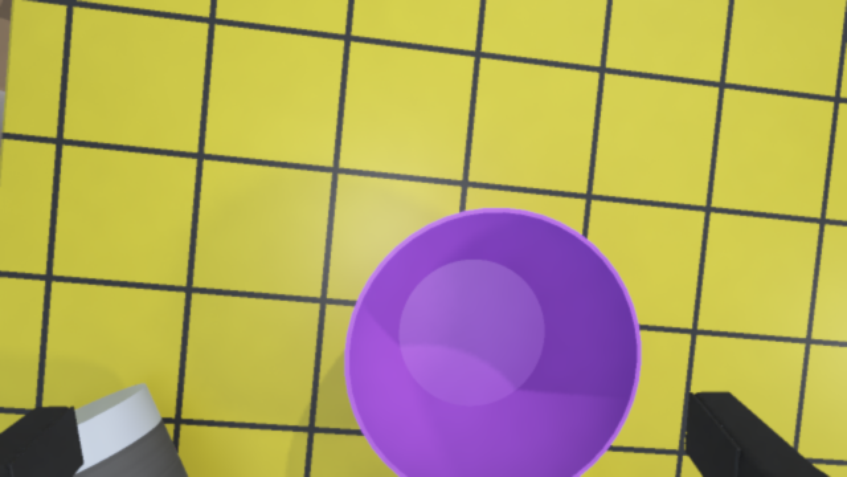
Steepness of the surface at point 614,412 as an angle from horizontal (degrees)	82
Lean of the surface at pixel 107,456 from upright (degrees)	55
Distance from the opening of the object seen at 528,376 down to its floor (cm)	4.9
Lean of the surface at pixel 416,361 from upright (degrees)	90
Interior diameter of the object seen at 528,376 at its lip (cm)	10.7
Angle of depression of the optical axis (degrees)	84
